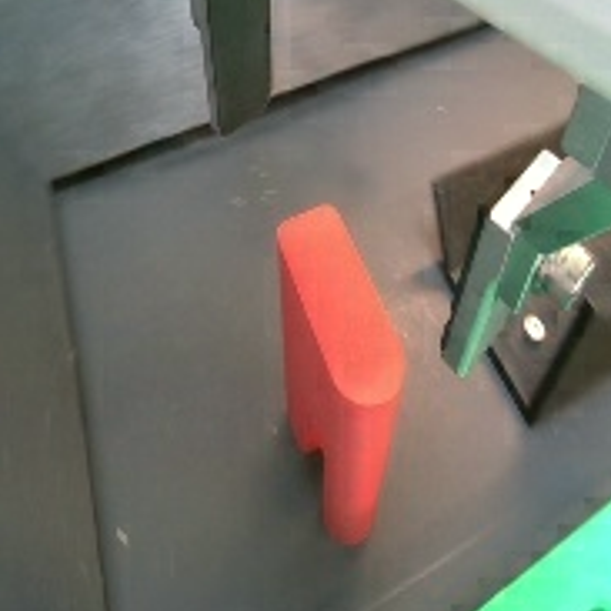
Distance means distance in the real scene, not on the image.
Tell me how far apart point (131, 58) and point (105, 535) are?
222 mm

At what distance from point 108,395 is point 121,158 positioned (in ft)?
0.45

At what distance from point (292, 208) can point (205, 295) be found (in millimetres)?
71

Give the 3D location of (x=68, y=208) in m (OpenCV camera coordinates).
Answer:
(-0.150, -0.046, 0.331)

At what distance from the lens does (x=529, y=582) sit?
180 millimetres

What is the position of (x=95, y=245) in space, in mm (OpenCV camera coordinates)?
(-127, -27, 317)

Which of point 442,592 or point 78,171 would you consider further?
point 78,171

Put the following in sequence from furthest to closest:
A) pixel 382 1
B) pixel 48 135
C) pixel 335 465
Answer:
pixel 382 1 → pixel 48 135 → pixel 335 465

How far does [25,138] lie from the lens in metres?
0.32

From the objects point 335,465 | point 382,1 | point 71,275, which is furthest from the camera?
point 382,1

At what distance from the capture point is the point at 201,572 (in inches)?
9.10

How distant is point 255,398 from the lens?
10.61 inches

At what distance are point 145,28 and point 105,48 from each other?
0.089 ft

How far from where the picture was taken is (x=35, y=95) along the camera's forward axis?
0.32 meters

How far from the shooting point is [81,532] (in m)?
0.23

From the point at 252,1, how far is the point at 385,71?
0.27 metres

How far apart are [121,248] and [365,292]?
19.4cm

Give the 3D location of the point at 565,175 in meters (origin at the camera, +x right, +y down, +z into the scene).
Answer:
(0.049, -0.019, 0.099)

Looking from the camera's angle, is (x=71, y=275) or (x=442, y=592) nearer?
(x=442, y=592)

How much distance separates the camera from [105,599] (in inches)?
8.84

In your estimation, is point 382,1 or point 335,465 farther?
point 382,1

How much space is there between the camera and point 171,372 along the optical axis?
27.7cm

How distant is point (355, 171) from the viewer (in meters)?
0.34
